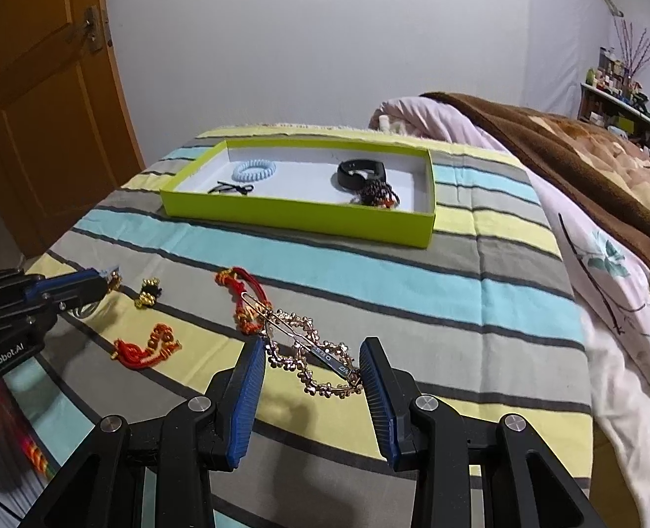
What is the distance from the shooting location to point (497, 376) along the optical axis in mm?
160

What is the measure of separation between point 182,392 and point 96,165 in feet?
3.896

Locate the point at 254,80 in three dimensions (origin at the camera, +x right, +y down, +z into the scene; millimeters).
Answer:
(-300, -810, 1131)

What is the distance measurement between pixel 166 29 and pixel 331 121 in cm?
90.0

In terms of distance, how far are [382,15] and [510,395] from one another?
147.8 cm

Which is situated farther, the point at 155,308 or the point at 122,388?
the point at 155,308

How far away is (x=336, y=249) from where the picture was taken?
0.255m

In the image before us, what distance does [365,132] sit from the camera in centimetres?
46.4

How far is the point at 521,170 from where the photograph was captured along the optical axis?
37.1 centimetres

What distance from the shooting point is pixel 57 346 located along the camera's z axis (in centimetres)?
17.8

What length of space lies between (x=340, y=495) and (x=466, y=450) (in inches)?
3.80

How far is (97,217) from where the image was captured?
32.8 centimetres

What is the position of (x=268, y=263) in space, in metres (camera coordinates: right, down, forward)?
(-0.046, 0.000, 0.246)

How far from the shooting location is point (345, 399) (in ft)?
0.526

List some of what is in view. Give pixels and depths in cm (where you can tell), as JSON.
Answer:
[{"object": "small gold-and-black charm", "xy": [149, 291], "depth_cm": 21.8}, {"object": "brown blanket", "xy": [584, 146]}, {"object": "hair clip", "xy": [312, 358]}, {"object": "wooden door", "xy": [41, 87]}]

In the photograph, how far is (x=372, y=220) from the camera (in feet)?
0.806

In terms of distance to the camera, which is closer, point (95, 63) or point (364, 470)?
point (364, 470)

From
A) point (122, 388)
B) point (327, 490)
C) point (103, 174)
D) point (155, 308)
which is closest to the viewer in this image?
point (327, 490)
